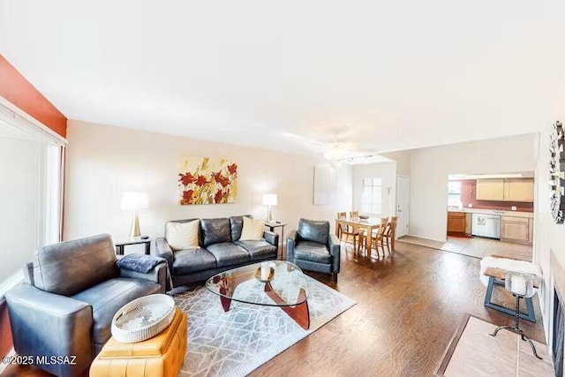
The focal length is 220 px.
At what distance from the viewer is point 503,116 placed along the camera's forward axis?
254 cm

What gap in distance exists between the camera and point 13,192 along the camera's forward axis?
2.19 meters

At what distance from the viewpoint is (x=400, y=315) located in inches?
100

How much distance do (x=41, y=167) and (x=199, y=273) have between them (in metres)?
2.31

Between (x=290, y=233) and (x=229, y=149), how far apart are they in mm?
2076

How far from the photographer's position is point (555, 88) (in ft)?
6.02

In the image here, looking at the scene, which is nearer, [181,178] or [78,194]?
[78,194]

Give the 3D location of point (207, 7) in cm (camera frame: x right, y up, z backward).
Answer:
(-38, 91, -110)

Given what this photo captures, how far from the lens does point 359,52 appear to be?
4.74ft

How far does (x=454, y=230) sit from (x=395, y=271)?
5.02 meters

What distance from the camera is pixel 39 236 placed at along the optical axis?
8.71ft

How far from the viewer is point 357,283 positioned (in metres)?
3.34

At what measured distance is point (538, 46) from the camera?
1336 mm

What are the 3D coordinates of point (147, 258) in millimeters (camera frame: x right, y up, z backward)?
(-1478, -766, -2404)

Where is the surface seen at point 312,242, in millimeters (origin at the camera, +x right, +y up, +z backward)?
(546, -993, -4039)

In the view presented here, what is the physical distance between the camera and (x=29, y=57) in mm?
1576

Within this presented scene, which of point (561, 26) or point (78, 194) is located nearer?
point (561, 26)

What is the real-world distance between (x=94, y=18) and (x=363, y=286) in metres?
3.87

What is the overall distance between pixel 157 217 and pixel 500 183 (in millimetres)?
9277

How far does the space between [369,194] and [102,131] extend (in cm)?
670

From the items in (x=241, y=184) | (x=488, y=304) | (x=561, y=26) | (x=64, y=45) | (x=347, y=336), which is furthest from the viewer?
(x=241, y=184)

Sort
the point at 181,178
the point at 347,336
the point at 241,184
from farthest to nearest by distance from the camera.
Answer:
1. the point at 241,184
2. the point at 181,178
3. the point at 347,336

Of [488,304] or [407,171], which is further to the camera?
[407,171]
